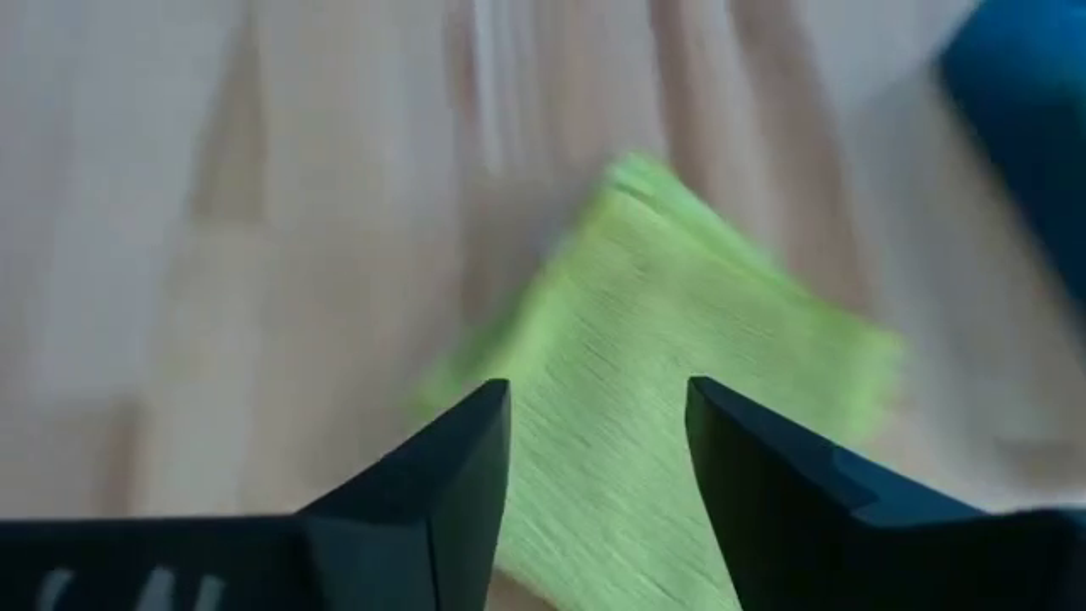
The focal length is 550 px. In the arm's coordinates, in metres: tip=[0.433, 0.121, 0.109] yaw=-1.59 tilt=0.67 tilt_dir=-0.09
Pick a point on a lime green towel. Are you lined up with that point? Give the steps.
Lime green towel: pixel (662, 304)
Spot straight below the gripper: (565, 440)
Gap right in the picture ≈ 0.042 m
Gap up in the picture ≈ 0.057 m
Picture right, in the arm's axes = (cos(yaw), sin(yaw)) = (cos(-1.59), sin(-1.59)) = (-0.019, -1.000)
Picture up, in the arm's axes = (-sin(yaw), cos(yaw)) = (1.000, -0.019)
Move = gap right · picture right + gap up · picture up = 0.042 · (-0.019, -1.000) + 0.057 · (1.000, -0.019) = (0.056, -0.043) m
Goal = tip + move = (0.433, 0.121) + (0.056, -0.043) = (0.489, 0.078) m
Distance to move = √(0.056² + (-0.043)²) = 0.071 m
Lined up (within 0.02 m)? 0.071 ≥ 0.02, so no
